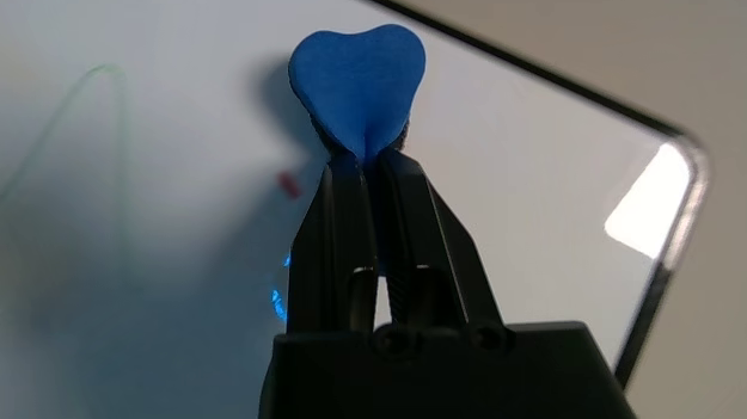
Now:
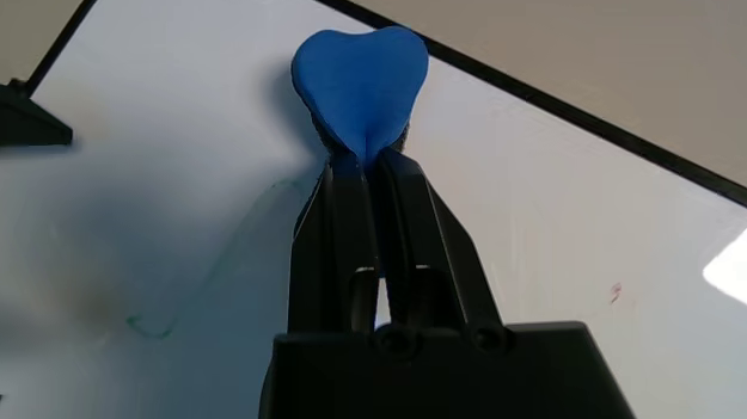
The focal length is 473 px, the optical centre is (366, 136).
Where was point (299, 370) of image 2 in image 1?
on the gripper
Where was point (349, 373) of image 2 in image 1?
on the gripper
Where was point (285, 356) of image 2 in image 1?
on the gripper
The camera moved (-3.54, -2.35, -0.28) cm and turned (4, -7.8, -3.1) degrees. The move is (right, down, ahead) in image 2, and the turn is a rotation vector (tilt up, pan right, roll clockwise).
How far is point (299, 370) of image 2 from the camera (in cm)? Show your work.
Same point in image 1: it moves with the camera, so can't triangulate
Estimated depth ≈ 6.2 cm
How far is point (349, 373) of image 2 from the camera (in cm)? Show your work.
Same point in image 1: it moves with the camera, so can't triangulate
Estimated depth ≈ 6.3 cm
